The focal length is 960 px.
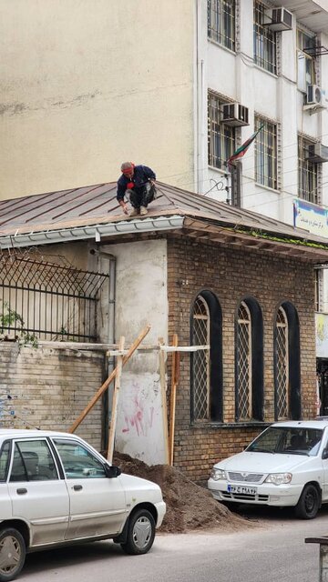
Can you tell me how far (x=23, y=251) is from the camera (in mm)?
16797

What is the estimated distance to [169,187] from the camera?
18.5 meters

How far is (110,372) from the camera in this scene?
52.4ft

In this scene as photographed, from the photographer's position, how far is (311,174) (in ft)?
94.5

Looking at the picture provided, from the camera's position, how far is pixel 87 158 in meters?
23.9

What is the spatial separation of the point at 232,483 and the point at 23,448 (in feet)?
16.7

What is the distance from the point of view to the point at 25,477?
31.0ft

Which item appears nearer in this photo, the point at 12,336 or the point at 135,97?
the point at 12,336

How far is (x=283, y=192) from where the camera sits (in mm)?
26594

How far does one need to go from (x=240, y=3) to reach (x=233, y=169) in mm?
4571

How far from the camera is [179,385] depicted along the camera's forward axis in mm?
15594

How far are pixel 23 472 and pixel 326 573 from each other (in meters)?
3.69

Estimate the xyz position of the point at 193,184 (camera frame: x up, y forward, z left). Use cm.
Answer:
(250, 2248, -69)

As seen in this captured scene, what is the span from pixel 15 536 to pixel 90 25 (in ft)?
57.9

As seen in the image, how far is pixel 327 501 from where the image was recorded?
566 inches

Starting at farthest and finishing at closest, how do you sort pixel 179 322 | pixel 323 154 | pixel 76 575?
pixel 323 154, pixel 179 322, pixel 76 575

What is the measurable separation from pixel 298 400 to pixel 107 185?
19.4ft

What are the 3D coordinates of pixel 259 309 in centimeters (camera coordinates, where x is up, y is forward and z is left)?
(-35, 1797, -178)

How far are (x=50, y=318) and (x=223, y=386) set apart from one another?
332 cm

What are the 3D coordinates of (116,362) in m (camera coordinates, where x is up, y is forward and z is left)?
(-1.17, 15.67, 0.78)

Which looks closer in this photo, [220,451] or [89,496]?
[89,496]

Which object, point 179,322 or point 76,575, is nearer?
point 76,575

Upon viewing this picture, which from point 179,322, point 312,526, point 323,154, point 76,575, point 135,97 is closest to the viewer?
point 76,575
